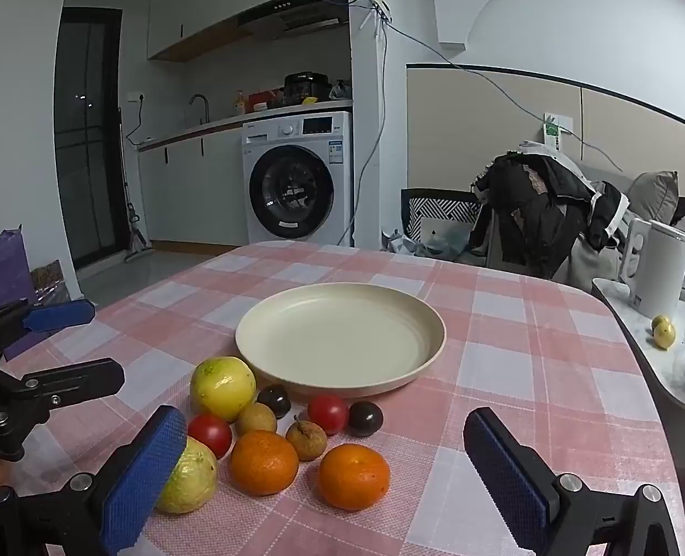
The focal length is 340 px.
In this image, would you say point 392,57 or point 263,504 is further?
point 392,57

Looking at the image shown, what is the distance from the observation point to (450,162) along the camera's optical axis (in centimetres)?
193.1

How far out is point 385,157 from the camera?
1.65 meters

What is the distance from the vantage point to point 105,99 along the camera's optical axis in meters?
1.85

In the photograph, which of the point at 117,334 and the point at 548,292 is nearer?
the point at 117,334

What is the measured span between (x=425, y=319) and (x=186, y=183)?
7.366 ft

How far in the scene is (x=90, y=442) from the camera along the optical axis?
18.5cm

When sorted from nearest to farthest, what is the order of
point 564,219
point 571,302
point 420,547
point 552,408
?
point 420,547, point 552,408, point 571,302, point 564,219

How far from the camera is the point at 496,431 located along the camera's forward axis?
0.267ft

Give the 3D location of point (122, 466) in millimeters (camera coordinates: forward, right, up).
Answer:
(59, -54, -45)

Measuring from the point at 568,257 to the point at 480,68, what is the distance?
131.7 centimetres

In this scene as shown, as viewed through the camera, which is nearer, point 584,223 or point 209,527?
point 209,527

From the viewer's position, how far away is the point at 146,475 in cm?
6.5

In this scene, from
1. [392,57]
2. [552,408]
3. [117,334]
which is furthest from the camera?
[392,57]

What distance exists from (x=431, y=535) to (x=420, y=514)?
16 millimetres

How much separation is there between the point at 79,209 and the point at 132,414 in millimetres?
2534

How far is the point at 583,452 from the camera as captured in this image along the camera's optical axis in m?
0.18

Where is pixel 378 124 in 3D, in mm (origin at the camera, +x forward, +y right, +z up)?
(1520, 184, 758)

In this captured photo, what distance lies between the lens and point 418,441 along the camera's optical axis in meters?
0.21

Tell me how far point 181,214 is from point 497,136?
219.1 centimetres

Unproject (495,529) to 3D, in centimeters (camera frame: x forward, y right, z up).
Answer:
(14.0, 9.4, -14.2)

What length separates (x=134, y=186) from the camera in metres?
2.27

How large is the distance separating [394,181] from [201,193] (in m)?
1.27
